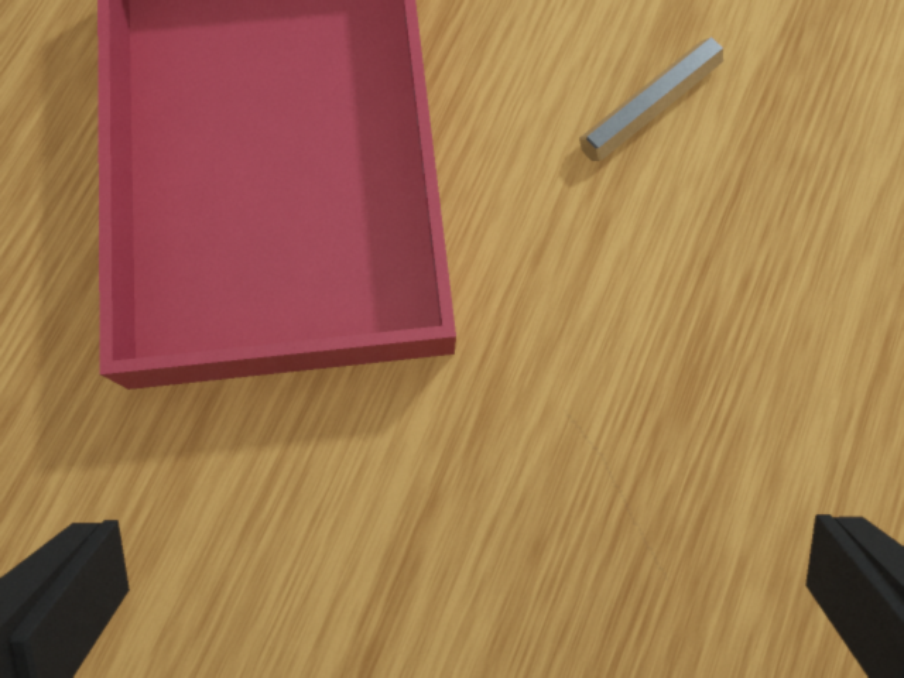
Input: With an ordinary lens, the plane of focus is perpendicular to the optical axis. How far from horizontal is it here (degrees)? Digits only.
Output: 15
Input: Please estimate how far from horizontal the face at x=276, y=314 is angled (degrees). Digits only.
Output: 0
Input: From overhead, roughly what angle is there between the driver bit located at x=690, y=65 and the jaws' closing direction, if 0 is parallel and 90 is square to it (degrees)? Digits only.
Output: 40
